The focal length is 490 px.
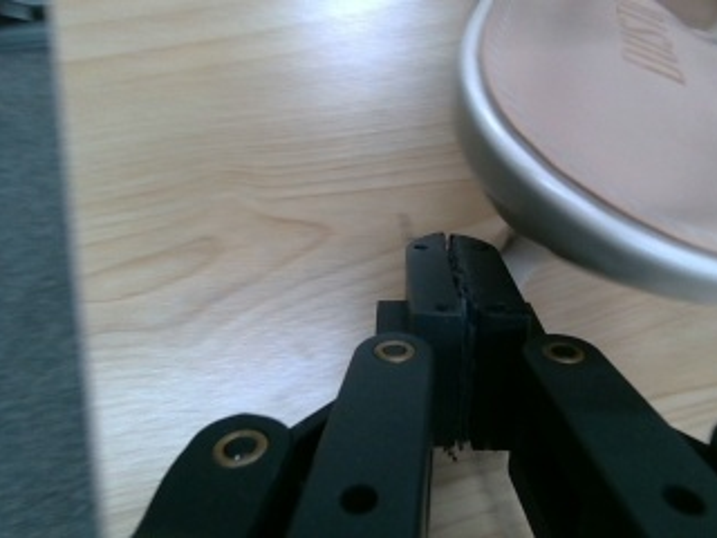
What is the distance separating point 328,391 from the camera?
10.2cm

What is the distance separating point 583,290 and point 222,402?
0.290 ft

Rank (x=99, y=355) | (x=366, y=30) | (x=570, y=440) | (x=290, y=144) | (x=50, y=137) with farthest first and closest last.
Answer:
1. (x=50, y=137)
2. (x=366, y=30)
3. (x=290, y=144)
4. (x=99, y=355)
5. (x=570, y=440)

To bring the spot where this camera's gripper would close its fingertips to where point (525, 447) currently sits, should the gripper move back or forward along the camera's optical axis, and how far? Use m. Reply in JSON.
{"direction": "back", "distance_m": 0.037}

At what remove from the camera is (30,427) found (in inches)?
25.90

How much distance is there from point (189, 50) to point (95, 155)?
4.0cm

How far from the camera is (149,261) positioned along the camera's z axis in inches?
4.32

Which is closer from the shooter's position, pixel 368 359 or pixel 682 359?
pixel 368 359

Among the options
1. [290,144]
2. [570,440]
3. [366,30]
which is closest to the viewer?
[570,440]

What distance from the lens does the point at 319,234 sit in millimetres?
117

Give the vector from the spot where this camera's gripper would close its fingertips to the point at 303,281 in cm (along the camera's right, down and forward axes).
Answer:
(-3.2, -0.4, 0.1)

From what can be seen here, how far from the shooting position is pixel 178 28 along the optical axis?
0.454 ft

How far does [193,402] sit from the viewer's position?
9.9 cm

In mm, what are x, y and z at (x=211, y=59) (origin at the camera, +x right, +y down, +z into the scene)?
(-40, -57, 135)

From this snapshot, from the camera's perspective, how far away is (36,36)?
935 mm

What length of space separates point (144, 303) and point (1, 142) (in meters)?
0.927

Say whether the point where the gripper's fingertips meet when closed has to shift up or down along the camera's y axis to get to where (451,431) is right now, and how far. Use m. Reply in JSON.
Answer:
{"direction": "down", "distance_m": 0.022}

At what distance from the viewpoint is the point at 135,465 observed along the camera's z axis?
94 mm

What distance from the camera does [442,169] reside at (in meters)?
0.129

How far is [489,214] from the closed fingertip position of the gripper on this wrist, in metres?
0.028

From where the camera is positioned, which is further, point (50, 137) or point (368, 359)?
point (50, 137)

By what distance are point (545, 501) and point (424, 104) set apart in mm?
107

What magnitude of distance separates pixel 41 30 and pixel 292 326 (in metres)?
1.109

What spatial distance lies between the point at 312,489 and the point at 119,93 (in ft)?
0.381

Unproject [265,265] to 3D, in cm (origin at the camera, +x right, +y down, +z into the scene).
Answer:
(-2.1, -0.1, 11.2)

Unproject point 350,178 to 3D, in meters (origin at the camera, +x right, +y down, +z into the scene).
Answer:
(-0.002, -0.023, 0.124)

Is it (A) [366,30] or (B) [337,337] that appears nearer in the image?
(B) [337,337]
